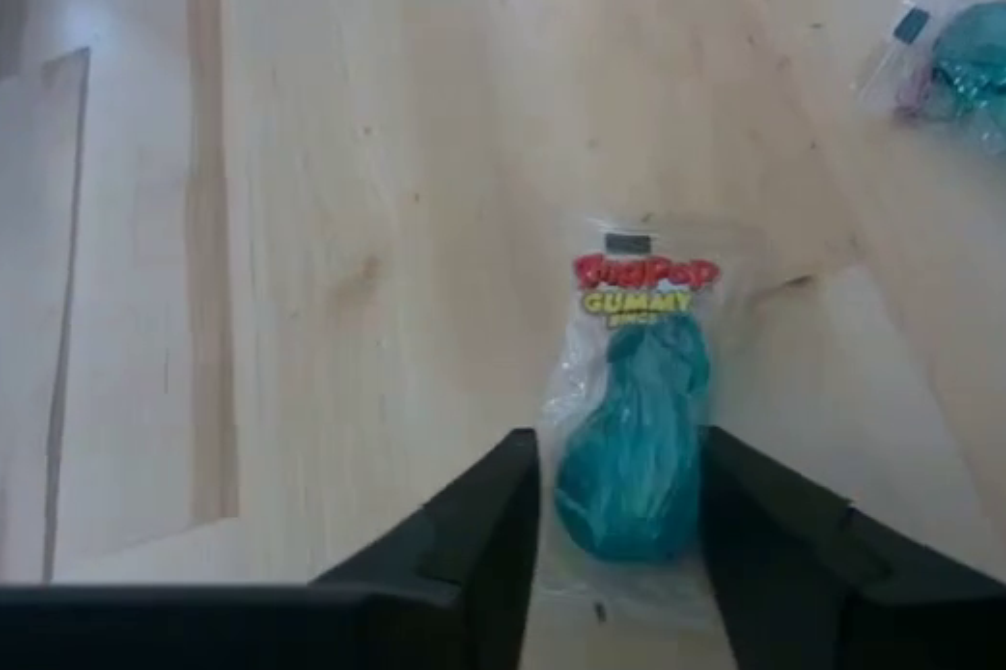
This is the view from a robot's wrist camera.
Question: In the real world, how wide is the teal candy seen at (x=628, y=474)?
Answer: 19 mm

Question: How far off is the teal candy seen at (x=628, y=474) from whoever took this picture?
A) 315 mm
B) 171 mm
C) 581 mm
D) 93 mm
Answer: D

